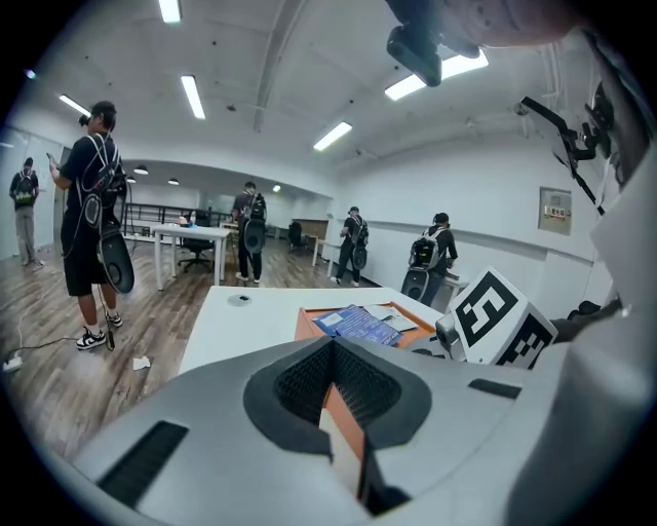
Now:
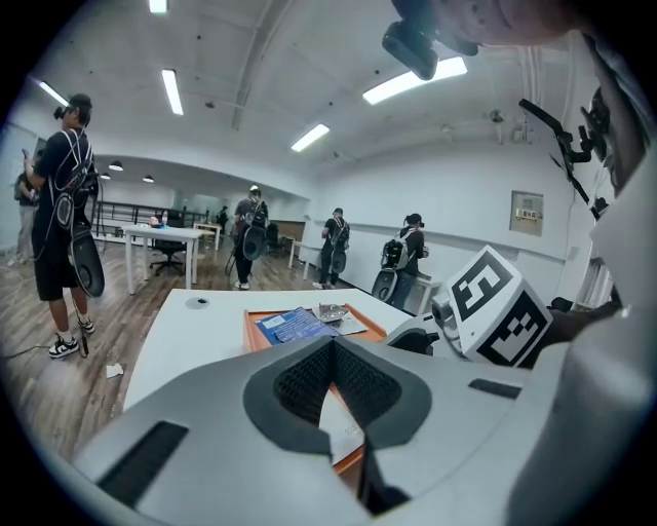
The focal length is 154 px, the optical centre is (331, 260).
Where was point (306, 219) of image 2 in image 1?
[329, 217]
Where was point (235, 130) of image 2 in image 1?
[257, 132]
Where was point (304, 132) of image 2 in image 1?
[326, 130]
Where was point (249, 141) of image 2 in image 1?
[272, 142]
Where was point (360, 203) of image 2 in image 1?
[385, 202]
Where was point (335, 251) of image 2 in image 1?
[356, 249]
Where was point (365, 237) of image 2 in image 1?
[389, 235]
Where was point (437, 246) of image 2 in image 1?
[466, 244]
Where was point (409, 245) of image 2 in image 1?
[439, 243]
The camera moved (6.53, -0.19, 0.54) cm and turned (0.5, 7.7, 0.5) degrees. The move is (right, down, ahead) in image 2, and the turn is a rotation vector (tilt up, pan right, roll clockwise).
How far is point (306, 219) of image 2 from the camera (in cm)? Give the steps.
In image 1: (329, 217)
Lens distortion: small
Corrected for the turn = (329, 217) rotated by (-0.5, -7.7, -0.5) degrees = (308, 218)
Parallax in x = 308 - 306 = 2 px, too small to triangulate
Estimated depth ≈ 507.7 cm
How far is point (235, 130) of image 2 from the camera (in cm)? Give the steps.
In image 1: (257, 132)
Lens distortion: too large to triangulate
Estimated depth ≈ 285.2 cm
